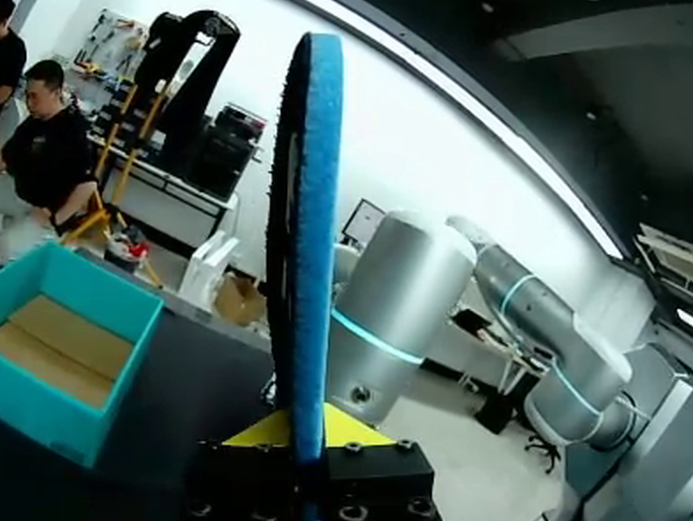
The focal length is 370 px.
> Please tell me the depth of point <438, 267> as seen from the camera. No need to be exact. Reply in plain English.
1 foot from the camera.
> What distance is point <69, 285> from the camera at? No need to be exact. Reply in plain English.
Roughly 2 feet from the viewpoint.
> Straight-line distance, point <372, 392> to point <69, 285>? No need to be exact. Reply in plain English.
Somewhere around 2 feet.
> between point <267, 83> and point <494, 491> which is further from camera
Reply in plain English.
Point <267, 83> is the more distant one.
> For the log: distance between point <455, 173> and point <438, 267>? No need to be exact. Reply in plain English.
Roughly 11 feet.
